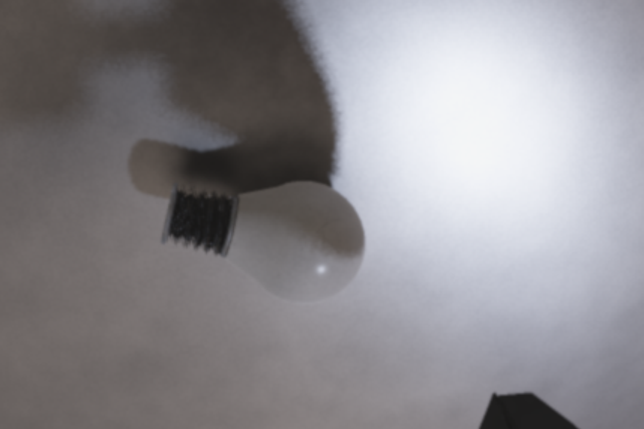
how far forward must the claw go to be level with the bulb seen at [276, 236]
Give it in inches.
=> ~1.4 in
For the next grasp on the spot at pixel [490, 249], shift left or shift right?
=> Right
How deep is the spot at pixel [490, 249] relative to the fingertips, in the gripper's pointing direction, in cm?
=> ~5.8 cm
